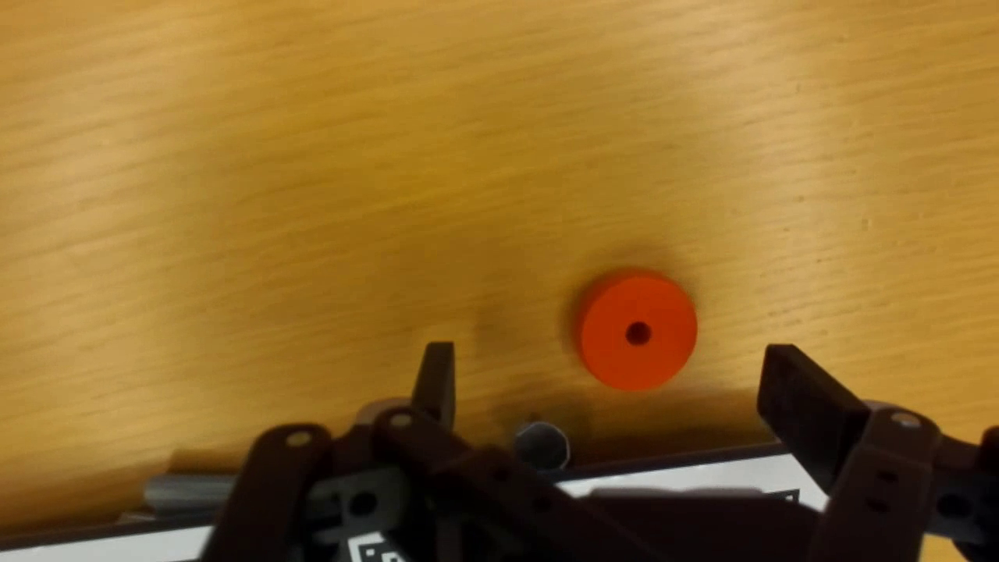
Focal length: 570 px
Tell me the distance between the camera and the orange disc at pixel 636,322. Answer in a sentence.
The camera is separated from the orange disc at pixel 636,322 by 175 millimetres.
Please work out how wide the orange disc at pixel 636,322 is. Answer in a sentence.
The width across the orange disc at pixel 636,322 works out to 37 millimetres.
